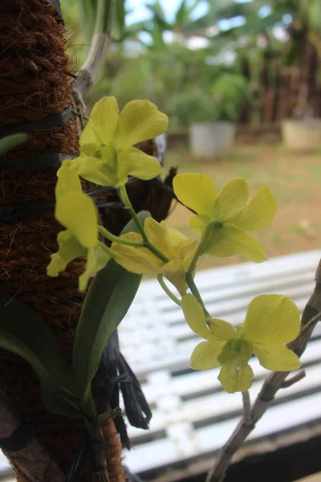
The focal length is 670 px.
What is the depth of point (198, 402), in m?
0.883
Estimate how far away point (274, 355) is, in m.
0.388
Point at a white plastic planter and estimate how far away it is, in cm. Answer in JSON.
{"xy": [212, 138], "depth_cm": 414.0}
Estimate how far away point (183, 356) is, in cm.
101.8
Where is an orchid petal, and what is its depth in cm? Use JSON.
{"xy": [234, 243], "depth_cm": 39.6}
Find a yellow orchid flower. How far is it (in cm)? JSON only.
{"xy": [77, 228], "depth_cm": 33.8}
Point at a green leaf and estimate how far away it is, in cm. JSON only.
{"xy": [103, 314], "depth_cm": 42.8}
